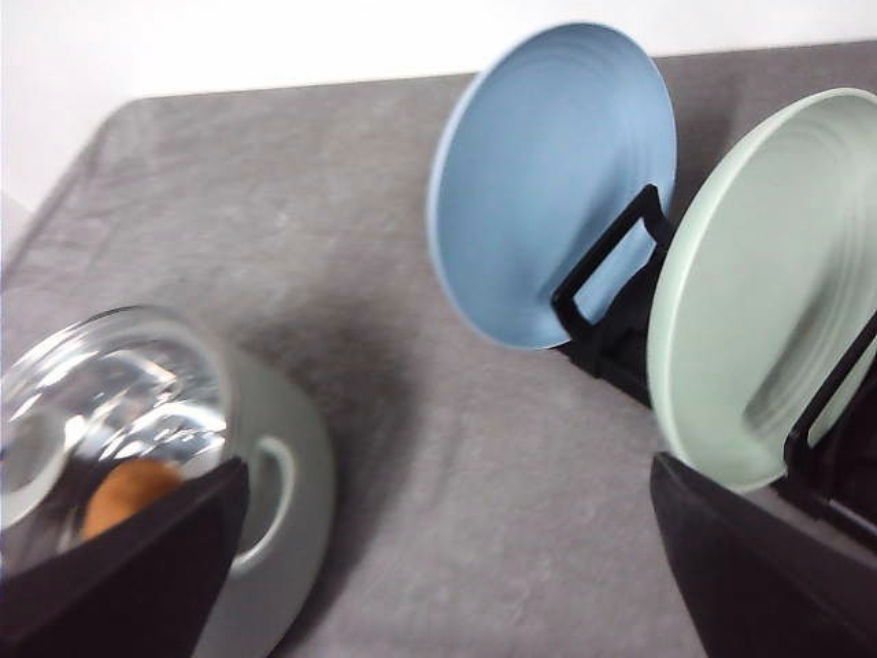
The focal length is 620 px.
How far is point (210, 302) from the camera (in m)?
0.625
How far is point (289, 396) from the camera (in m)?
0.435
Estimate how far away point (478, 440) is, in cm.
44.6
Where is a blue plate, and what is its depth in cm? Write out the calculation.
Pixel: (562, 130)
Edge pixels: (452, 300), (642, 49)
Span in pixels = sqrt((642 - 452)**2 + (300 - 49)**2) = 315 px
Actual span ~ 18.9 cm
Distance = focal length * actual span / span in pixels = 620 * 18.9 / 315 = 37.2 cm
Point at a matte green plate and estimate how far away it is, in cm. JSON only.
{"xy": [765, 294], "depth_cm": 32.7}
